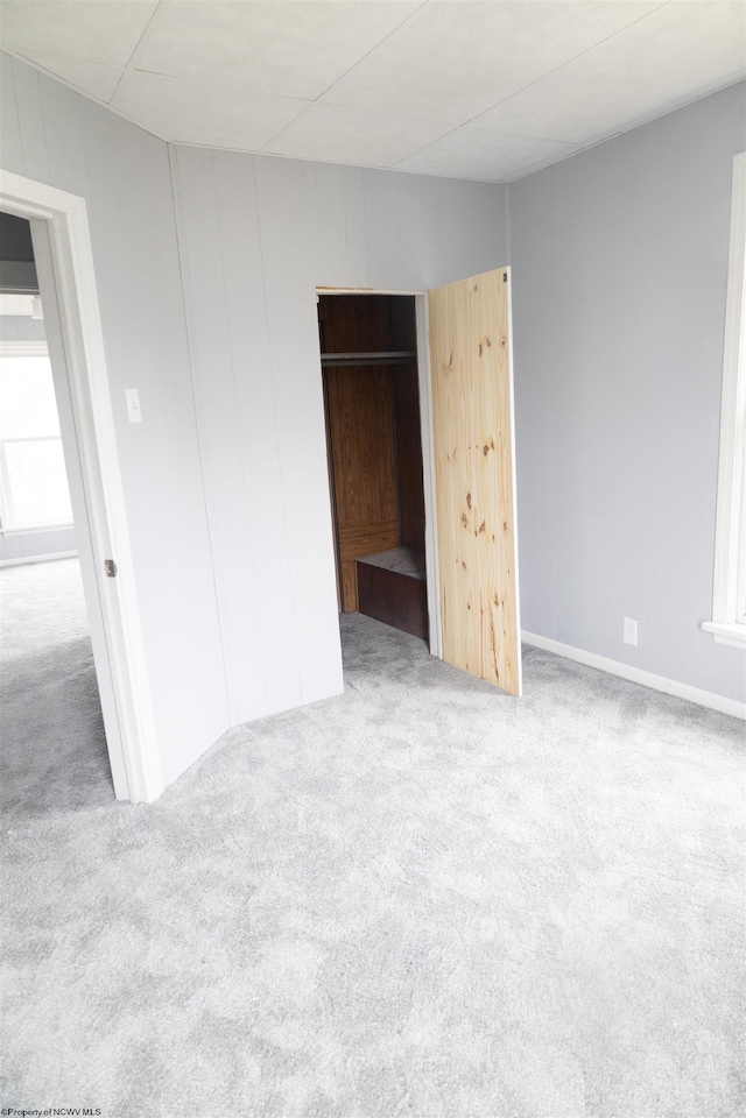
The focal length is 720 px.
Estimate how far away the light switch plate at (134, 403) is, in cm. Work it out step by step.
Opposite edges: (131, 388), (135, 424)
True size ≈ 12.9 cm
Apparent size = √((135 - 131)² + (424 - 388)²) = 36 px
Depth = focal length · true size / apparent size = 720 · 12.9 / 36 = 258.0 cm
